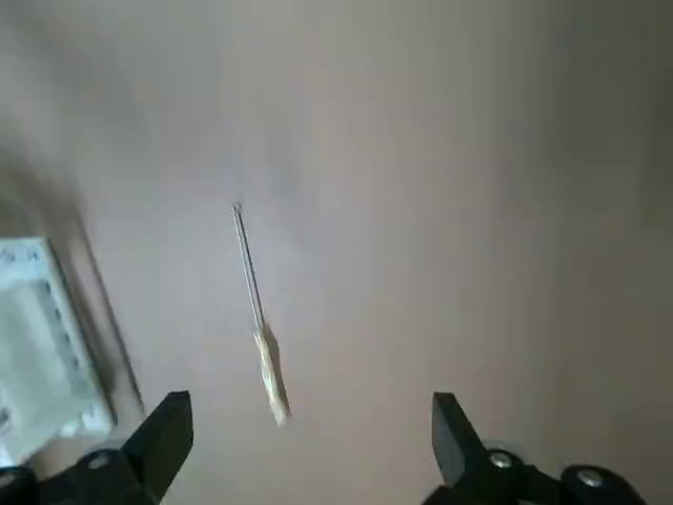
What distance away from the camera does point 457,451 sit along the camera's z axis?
0.352 feet

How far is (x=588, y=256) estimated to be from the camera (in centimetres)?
24.9

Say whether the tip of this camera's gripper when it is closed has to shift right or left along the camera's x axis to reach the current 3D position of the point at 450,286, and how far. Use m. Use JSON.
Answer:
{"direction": "right", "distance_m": 0.086}

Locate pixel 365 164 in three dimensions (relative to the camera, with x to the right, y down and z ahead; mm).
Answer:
(18, -59, 269)

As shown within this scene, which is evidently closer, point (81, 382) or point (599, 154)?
point (599, 154)

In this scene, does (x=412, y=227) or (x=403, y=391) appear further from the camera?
(x=403, y=391)

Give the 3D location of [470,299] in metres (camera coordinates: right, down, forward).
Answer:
(0.091, 0.031, 0.280)

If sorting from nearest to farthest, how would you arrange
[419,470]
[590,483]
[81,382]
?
[590,483] < [419,470] < [81,382]

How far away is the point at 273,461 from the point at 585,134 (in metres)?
0.370

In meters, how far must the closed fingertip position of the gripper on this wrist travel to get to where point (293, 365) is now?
0.193

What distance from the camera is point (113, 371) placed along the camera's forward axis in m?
0.412

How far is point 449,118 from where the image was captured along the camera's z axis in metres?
0.245

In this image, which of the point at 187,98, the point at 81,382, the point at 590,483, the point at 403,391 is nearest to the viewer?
the point at 590,483

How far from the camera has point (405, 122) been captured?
254 mm

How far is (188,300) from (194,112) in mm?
156

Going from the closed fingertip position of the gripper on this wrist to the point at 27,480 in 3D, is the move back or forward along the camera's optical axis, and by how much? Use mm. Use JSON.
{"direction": "back", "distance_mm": 63}

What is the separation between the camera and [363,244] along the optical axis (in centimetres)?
28.9

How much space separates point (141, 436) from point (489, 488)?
0.089 metres

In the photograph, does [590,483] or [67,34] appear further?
[67,34]

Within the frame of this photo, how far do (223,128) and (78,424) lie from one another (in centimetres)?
35.3

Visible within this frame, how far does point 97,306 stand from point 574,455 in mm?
425

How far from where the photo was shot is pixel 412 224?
274mm

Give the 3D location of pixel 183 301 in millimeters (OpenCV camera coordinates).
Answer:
(-134, 41, 353)

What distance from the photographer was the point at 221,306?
0.344 m

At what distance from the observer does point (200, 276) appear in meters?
0.339

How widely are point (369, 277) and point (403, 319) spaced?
40 millimetres

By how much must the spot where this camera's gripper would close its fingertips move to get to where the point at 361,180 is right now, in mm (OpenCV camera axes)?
(24, -104, 118)
